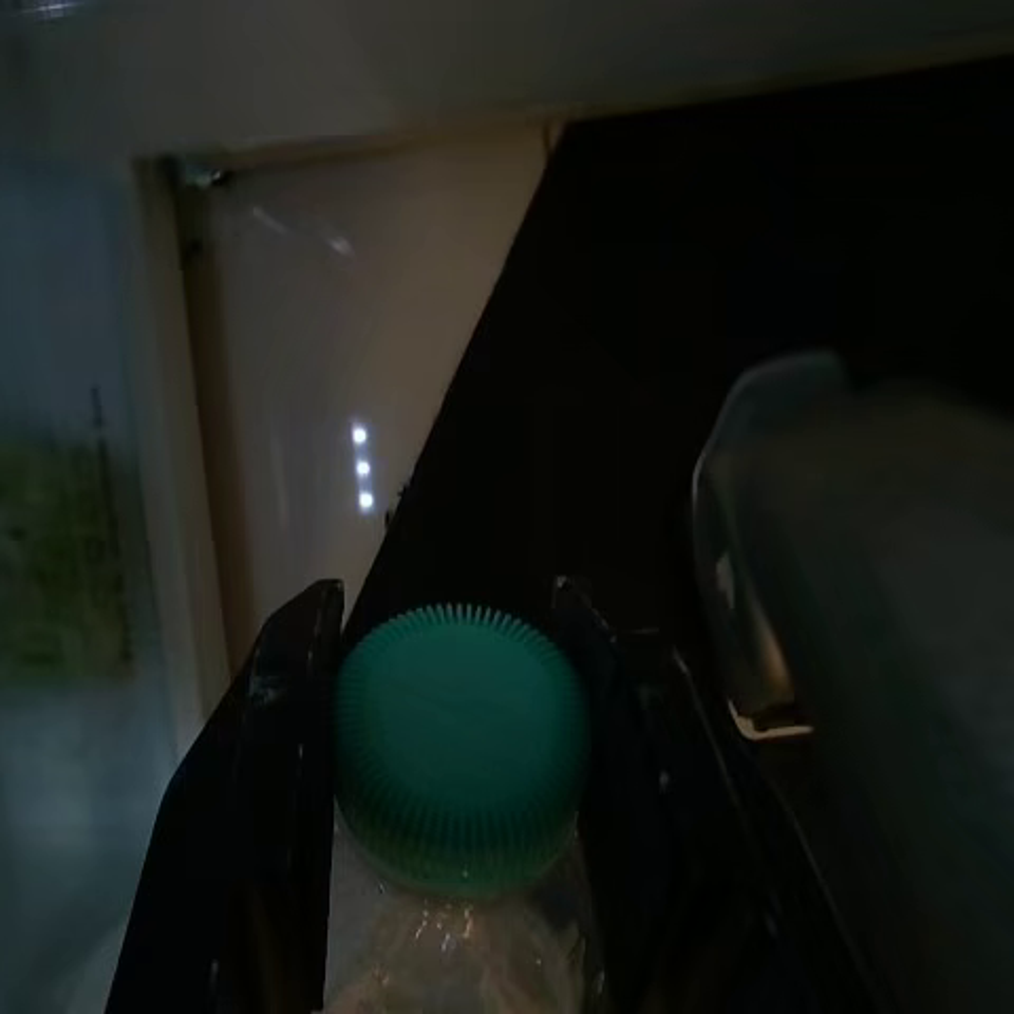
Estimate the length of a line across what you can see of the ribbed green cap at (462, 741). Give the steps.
True size ~ 3.0 cm
Endpoints: (462, 607), (462, 894)
Apparent size = 894 - 607 = 287 px
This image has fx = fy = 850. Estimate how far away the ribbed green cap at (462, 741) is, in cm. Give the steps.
Depth = focal length * true size / apparent size = 850 * 3.0 / 287 = 8.9 cm
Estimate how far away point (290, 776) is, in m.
0.073
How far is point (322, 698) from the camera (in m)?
0.083
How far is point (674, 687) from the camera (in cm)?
8.0
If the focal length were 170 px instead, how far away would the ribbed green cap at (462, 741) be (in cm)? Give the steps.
Depth = focal length * true size / apparent size = 170 * 3.0 / 287 = 1.8 cm
